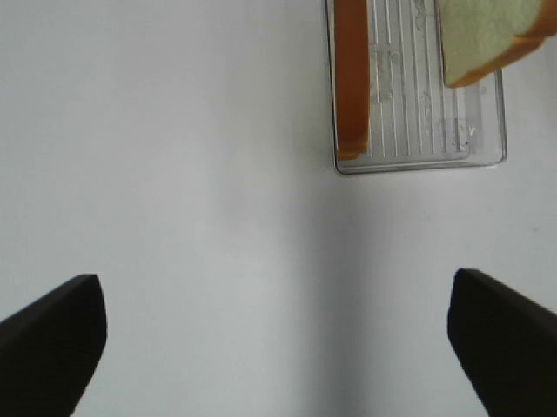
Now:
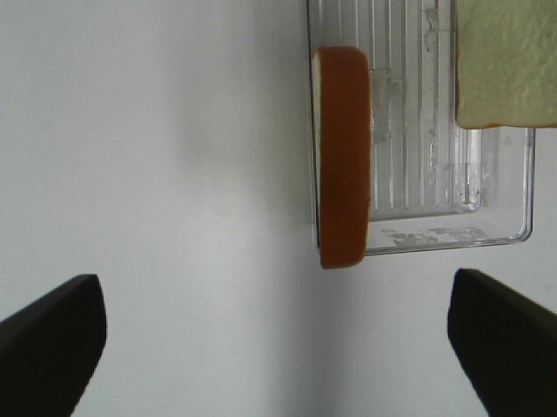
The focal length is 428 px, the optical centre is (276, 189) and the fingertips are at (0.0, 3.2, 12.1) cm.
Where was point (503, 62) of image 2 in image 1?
[470, 20]
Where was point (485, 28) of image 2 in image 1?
[457, 2]
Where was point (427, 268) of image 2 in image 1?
[427, 204]
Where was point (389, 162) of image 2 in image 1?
[392, 117]
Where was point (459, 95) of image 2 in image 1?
[445, 61]
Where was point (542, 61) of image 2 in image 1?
[493, 8]
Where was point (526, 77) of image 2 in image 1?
[486, 25]
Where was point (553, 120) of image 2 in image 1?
[505, 47]
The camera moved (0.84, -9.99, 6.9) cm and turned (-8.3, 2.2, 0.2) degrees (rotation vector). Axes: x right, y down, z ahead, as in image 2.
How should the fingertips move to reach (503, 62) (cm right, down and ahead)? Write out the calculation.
Same point in image 1: (470, 20)
Lens distortion: small
Without the rotation = (470, 20) rotated by (8.3, -2.2, -0.2) degrees = (463, -54)
Parallax in y = -54 - 62 = -116 px
Pixels from centre = -54 - 189 = -243 px
Depth = (focal length × move down - pixels from centre × move ahead) / parallax = (428 × (-9.99) - (-243) × 6.9) / (-116) = (-4275.72 - (-1676.7)) / (-116) = -2599.02 / (-116) = 22.4 cm
Right of the camera ≈ 11.7 cm
Down from the camera ≈ -6.6 cm
From the fingertips = (right, down, depth) - fingertips = (11.7, -6.6, 22.4) - (0.0, 3.2, 12.1) = (11.7, -9.8, 10.3) cm
Between the fingers? no
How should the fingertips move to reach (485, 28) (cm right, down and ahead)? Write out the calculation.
Same point in image 1: (457, 2)
Lens distortion: small
Without the rotation = (457, 2) rotated by (8.3, -2.2, -0.2) degrees = (450, -74)
Parallax in y = -74 - 28 = -102 px
Pixels from centre = -74 - 189 = -263 px
Depth = (focal length × move down - pixels from centre × move ahead) / parallax = (428 × (-9.99) - (-263) × 6.9) / (-102) = (-4275.72 - (-1814.7)) / (-102) = -2461.02 / (-102) = 24.1 cm
Right of the camera ≈ 11.6 cm
Down from the camera ≈ -9.0 cm
From the fingertips = (right, down, depth) - fingertips = (11.6, -9.0, 24.1) - (0.0, 3.2, 12.1) = (11.6, -12.2, 12.0) cm
Between the fingers? no
